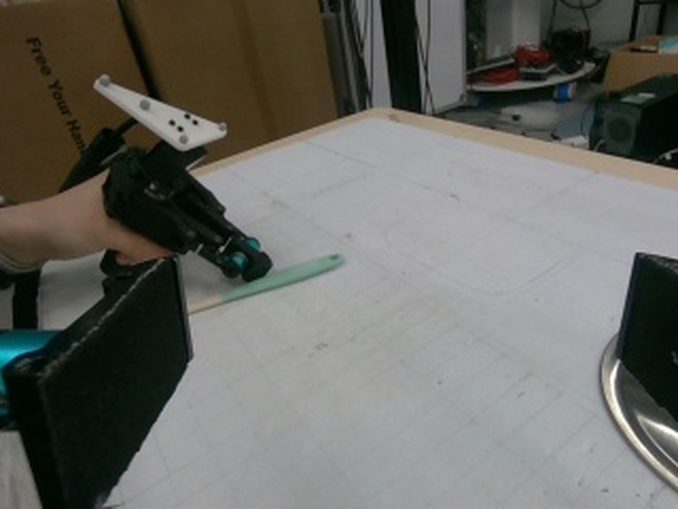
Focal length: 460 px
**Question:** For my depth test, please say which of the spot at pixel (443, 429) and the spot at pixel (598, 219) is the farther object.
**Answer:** The spot at pixel (598, 219)

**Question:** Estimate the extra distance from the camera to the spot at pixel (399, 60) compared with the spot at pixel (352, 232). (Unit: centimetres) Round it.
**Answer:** 93 centimetres

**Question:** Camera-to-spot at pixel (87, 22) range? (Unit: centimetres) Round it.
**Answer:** 159 centimetres

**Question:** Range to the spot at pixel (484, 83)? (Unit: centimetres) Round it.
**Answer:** 287 centimetres

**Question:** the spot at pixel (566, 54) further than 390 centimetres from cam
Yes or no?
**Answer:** No

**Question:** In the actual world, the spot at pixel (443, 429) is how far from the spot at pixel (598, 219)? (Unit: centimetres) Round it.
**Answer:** 25 centimetres

